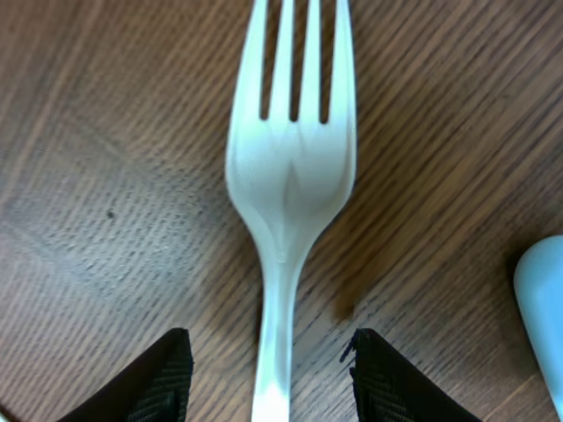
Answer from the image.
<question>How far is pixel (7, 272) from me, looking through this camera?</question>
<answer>10.8 centimeters</answer>
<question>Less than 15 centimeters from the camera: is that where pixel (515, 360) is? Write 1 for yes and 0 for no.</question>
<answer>1</answer>
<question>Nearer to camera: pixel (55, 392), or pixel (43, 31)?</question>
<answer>pixel (43, 31)</answer>
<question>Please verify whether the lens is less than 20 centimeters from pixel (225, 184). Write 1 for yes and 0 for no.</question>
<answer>1</answer>
